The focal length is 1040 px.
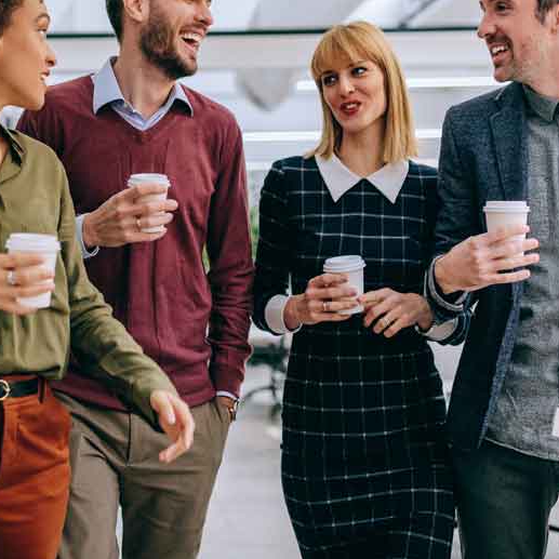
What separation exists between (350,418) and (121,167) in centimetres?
77

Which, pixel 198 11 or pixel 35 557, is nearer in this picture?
pixel 35 557

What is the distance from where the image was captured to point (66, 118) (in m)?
2.40

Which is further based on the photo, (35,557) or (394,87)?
(394,87)

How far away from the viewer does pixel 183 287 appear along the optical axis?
94.2 inches

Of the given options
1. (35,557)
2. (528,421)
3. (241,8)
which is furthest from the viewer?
(241,8)

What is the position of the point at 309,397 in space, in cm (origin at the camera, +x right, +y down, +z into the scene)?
(7, 27, 238)

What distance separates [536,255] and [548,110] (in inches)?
15.8

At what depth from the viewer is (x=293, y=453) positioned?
241cm

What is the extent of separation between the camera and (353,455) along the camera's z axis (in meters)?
2.35

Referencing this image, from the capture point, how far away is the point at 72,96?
245 cm

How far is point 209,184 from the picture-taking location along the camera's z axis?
8.11 feet

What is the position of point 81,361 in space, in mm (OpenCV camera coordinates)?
(-384, 160, 2014)

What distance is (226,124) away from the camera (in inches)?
101

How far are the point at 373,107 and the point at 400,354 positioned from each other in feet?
1.88

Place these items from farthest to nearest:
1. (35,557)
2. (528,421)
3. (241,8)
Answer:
(241,8) > (528,421) > (35,557)

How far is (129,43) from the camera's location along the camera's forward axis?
2507mm

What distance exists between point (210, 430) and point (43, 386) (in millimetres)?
705

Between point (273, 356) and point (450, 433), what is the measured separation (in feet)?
28.4

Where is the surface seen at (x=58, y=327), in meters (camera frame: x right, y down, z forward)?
(-0.39, 0.08, 1.84)

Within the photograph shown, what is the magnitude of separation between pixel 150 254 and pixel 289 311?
13.4 inches

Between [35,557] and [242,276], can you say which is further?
[242,276]

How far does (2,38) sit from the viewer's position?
5.88 feet
